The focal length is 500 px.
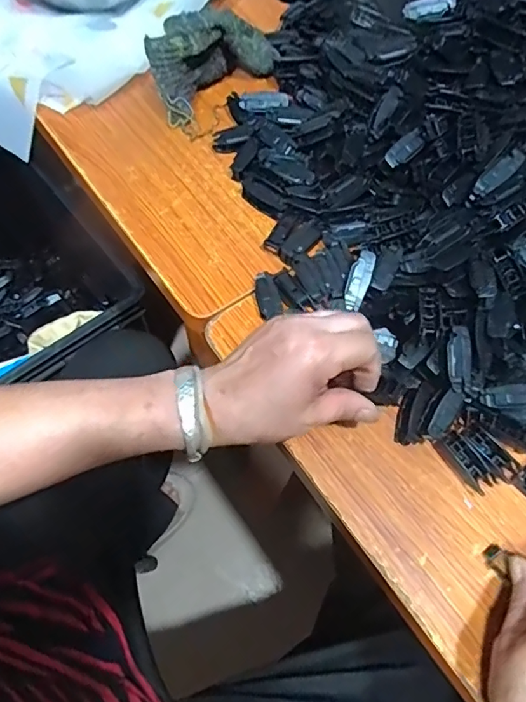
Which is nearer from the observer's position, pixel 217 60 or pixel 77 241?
pixel 217 60

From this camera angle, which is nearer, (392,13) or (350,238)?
(350,238)

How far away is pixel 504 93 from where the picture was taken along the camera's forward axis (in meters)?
0.427

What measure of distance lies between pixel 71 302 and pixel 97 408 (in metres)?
0.746

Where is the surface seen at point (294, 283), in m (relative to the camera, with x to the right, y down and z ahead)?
(0.026, -0.057, 0.419)

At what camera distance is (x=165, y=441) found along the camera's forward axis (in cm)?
31.3

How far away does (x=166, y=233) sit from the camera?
0.450m

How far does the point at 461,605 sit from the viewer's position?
333 millimetres

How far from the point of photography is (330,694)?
1.423ft

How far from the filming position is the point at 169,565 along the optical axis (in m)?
0.862

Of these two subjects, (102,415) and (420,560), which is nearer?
(102,415)

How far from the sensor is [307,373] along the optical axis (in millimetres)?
305

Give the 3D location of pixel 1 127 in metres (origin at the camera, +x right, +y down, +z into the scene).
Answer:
(-0.266, -0.228, 0.517)

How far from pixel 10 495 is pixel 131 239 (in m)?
0.238

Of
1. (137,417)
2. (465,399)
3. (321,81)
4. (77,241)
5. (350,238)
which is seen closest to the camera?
(137,417)

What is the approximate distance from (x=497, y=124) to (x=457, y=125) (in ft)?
0.126

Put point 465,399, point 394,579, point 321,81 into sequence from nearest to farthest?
1. point 394,579
2. point 465,399
3. point 321,81

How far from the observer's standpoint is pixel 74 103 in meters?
0.509

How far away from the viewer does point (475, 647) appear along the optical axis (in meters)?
0.322

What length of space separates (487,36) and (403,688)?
596 millimetres

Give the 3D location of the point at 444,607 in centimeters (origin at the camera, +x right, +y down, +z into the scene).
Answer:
(12.3, 17.3, 33.3)

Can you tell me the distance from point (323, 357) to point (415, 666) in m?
0.324

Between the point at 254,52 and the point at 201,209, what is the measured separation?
0.188 m
